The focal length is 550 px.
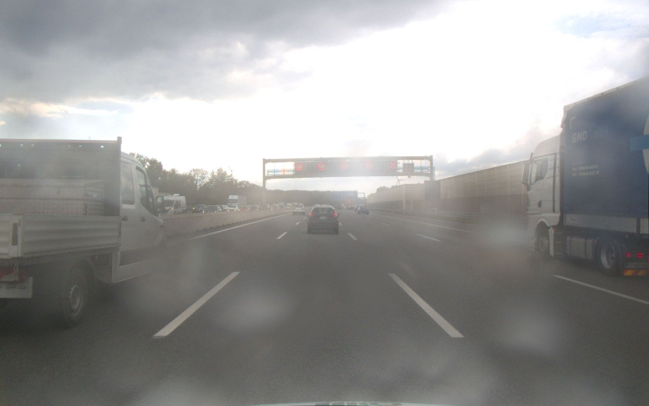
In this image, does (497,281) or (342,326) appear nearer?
(342,326)

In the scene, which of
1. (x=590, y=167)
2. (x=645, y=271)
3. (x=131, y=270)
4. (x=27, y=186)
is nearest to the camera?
(x=27, y=186)

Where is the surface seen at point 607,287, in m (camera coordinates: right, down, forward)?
(5.33, 1.61, 10.48)

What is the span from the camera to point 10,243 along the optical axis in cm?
512

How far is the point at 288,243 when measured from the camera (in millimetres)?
21403

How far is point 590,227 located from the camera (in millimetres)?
13206

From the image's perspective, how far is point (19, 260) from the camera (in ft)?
17.0

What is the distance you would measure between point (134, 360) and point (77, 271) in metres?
1.79

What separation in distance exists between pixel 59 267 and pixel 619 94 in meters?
11.5

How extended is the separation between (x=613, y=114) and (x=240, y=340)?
10.2 m

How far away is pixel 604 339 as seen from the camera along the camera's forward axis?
20.7ft

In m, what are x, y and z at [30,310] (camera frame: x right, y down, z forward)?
(-3.16, 1.11, 5.76)

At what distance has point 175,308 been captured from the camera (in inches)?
320

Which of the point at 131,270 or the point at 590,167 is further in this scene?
the point at 590,167

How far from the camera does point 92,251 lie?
23.2ft

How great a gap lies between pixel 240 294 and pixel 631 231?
827cm

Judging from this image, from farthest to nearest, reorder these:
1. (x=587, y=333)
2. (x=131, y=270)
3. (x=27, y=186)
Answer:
(x=131, y=270) > (x=587, y=333) > (x=27, y=186)

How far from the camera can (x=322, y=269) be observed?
13.0m

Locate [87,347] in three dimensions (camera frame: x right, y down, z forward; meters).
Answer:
(-2.61, 1.51, 5.87)

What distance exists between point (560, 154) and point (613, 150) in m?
2.90

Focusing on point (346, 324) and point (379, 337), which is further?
point (346, 324)

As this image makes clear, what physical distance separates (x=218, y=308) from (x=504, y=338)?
13.4 feet

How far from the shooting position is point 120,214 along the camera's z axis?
8.22m
